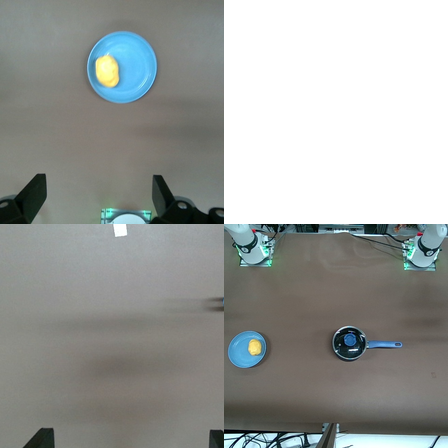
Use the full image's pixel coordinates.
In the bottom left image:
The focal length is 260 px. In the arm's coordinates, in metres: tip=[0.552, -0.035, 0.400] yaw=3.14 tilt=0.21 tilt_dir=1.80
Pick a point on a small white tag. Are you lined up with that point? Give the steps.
Small white tag: pixel (121, 228)
Where the gripper would land: (134, 309)
Error right in the picture ~ -0.021 m
Error up in the picture ~ 0.161 m
Picture right, in the arm's axes = (cos(yaw), sin(yaw)) = (cos(3.14), sin(3.14)) = (-1.000, 0.002)
Picture up, in the arm's axes = (-sin(yaw), cos(yaw)) = (-0.002, -1.000)
Move = error right * picture right + error up * picture up = -0.021 * (-1.000, 0.002) + 0.161 * (-0.002, -1.000) = (0.021, -0.161) m
Target = tip + move = (0.552, -0.035) + (0.021, -0.161) = (0.573, -0.196) m
Distance to move = sqrt(0.021**2 + (-0.161)**2) = 0.162 m
Lined up (within 0.02 m)? 0.162 >= 0.02, so no
